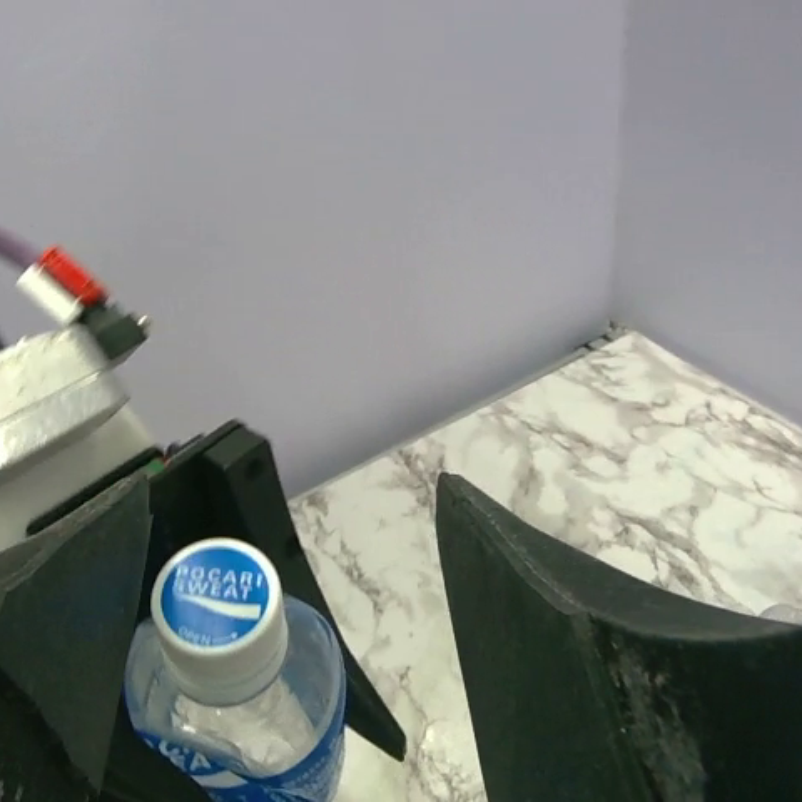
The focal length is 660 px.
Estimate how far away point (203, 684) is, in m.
0.146
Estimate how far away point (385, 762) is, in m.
0.550
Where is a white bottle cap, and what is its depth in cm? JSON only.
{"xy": [216, 597], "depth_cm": 14.3}
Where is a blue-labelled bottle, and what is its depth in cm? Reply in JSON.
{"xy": [234, 672], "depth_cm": 14.3}
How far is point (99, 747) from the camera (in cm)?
11.1
